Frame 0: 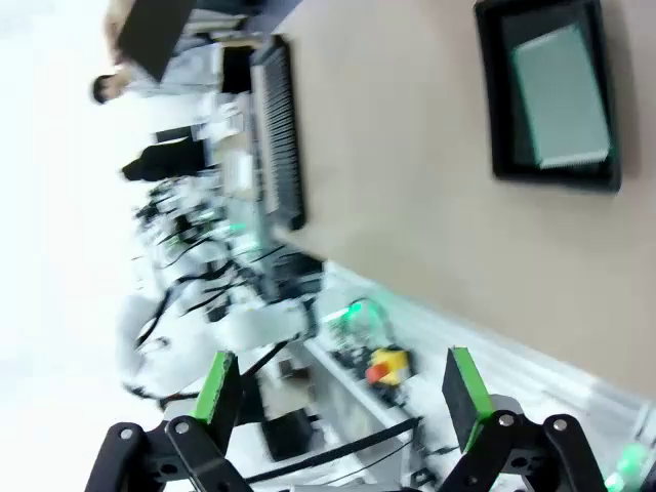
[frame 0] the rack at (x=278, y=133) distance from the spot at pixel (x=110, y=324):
504.3 cm
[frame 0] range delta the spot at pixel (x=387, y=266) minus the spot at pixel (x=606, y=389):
23.5 cm
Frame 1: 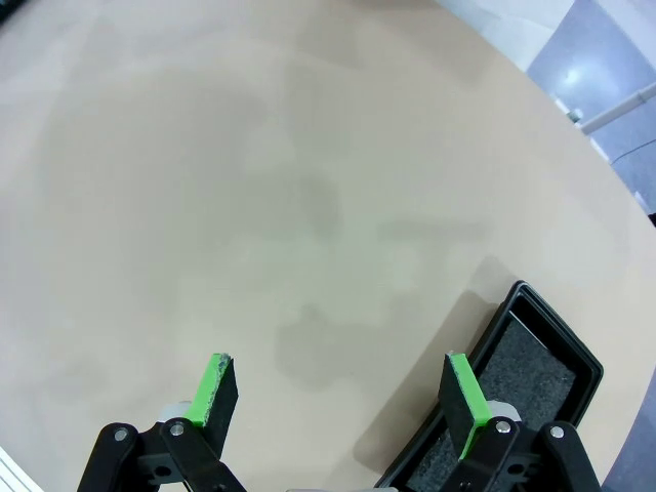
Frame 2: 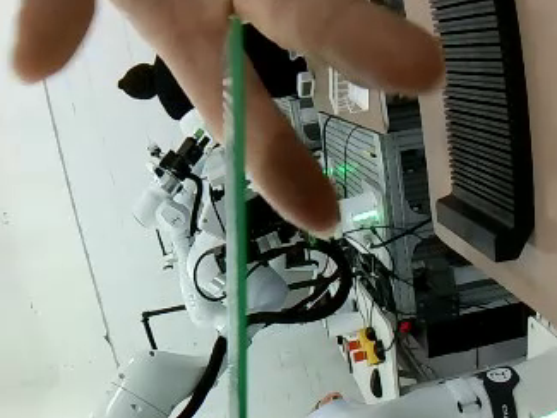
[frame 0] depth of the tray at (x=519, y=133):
31.0 cm
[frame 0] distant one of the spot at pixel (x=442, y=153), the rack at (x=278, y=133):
the rack at (x=278, y=133)
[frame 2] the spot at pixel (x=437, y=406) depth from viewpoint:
79.9 cm
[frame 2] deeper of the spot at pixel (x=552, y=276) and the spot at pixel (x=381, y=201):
the spot at pixel (x=381, y=201)
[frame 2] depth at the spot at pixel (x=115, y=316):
523.7 cm
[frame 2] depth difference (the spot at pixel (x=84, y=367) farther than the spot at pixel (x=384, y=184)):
340.6 cm
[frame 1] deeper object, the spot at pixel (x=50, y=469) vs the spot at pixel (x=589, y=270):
the spot at pixel (x=589, y=270)
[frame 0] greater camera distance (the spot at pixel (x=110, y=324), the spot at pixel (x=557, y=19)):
the spot at pixel (x=110, y=324)
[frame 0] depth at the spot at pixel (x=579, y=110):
24.3 cm
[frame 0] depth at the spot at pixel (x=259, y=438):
324.5 cm
